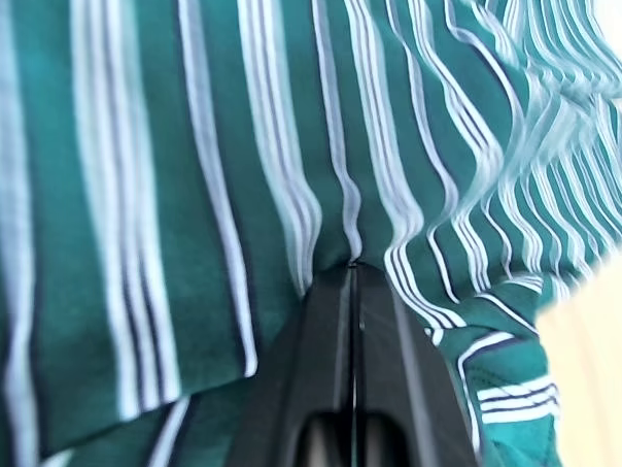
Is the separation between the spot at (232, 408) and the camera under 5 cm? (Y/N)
N
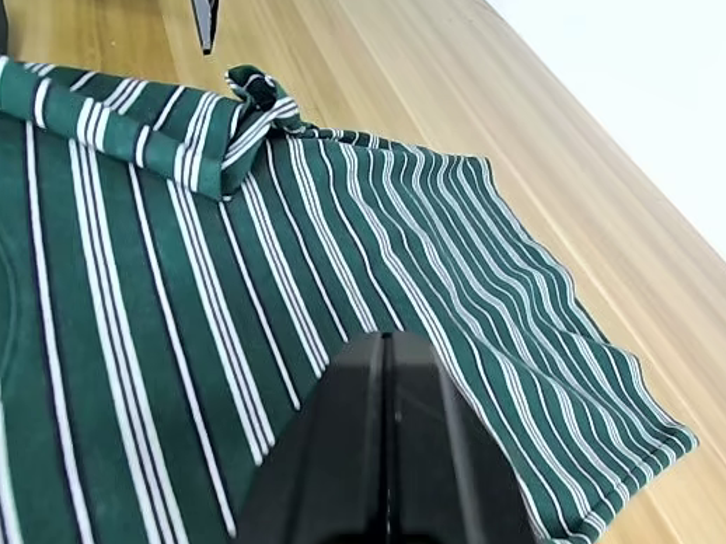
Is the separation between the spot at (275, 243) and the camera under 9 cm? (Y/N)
N
